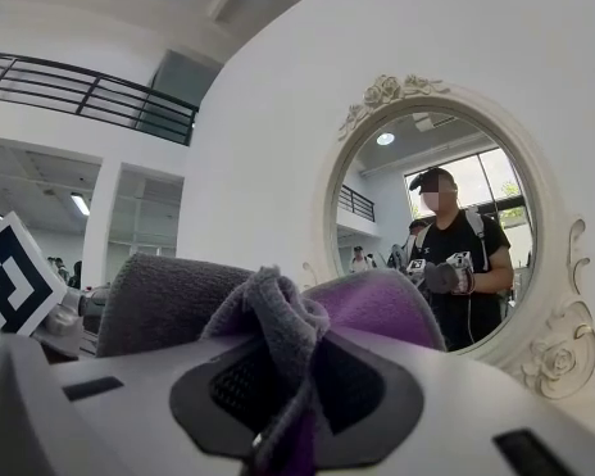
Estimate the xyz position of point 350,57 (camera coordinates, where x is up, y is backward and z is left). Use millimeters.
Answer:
(616, -501, -182)

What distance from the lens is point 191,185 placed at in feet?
5.699

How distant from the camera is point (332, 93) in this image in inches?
21.48

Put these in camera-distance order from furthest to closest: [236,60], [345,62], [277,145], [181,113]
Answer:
[181,113] → [236,60] → [277,145] → [345,62]

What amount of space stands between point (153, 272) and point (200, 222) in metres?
1.398

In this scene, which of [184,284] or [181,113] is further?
[181,113]

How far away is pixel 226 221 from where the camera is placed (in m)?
0.993

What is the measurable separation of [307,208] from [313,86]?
1.603ft

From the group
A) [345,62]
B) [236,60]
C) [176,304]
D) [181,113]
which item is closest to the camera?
[176,304]

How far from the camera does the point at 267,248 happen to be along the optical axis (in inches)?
27.58

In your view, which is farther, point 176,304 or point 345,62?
point 345,62

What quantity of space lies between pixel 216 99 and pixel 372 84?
6.526ft

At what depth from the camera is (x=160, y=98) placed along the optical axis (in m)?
2.085

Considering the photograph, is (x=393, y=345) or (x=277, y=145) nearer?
(x=393, y=345)

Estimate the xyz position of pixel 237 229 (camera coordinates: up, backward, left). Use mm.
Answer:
(41, -888, 279)

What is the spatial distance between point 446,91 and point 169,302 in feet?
1.858

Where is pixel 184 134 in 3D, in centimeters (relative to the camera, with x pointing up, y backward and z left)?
(143.5, -228.0, 158.5)

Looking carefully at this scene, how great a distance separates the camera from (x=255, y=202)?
31.54 inches

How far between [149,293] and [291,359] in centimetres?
8.6

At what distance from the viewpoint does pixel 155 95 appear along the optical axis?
203.7cm

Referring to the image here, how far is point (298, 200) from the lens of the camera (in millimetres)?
609

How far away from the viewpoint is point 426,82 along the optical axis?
1.048 ft

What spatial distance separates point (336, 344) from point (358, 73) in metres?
0.701
